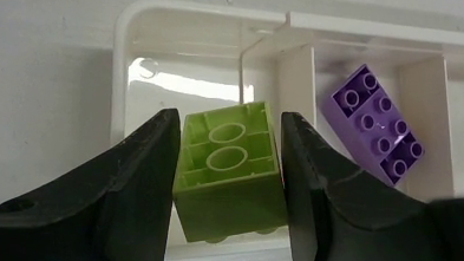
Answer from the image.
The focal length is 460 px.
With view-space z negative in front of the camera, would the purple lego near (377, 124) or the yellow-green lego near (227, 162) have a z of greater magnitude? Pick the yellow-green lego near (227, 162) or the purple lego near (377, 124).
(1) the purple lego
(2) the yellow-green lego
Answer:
(1) the purple lego
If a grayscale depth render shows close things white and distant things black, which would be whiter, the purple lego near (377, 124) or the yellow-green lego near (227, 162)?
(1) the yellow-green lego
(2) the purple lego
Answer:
(1) the yellow-green lego
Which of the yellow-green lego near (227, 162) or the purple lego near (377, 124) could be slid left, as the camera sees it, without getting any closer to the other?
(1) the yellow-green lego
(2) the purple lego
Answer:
(1) the yellow-green lego
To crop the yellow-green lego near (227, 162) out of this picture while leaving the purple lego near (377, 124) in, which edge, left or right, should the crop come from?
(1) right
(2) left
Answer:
(2) left
